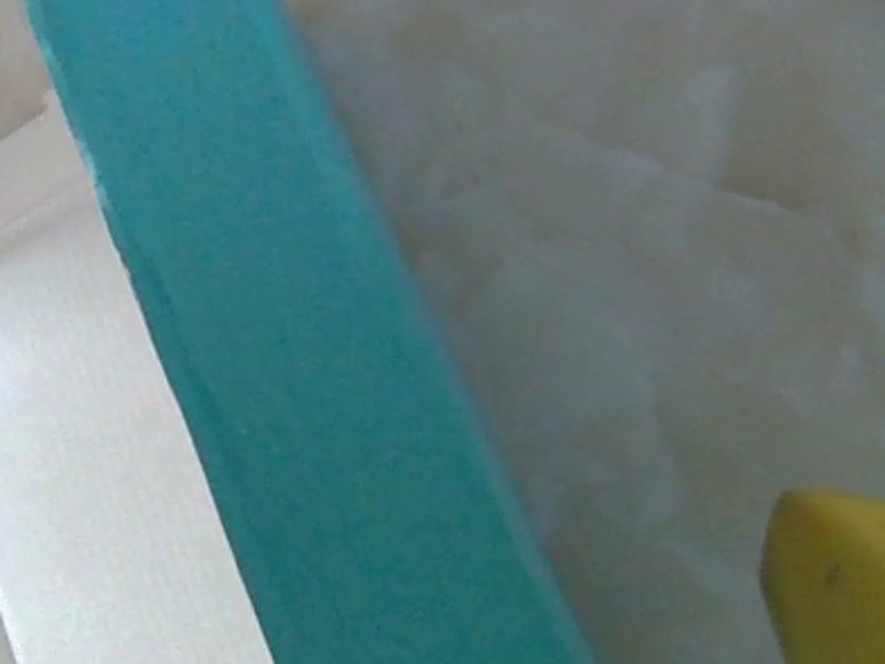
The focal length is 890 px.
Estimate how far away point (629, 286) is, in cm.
19.9
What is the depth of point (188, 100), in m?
0.098
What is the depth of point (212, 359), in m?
0.094
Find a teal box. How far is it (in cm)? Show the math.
Position in the image: (413, 611)
Opposite edges: (133, 276), (357, 170)
Size in the image = √((357 − 133)² + (276 − 170)²) = 248 px
Actual size ≈ 2.7 cm
Distance = focal length × actual size / size in the image = 890 × 2.7 / 248 = 9.7 cm
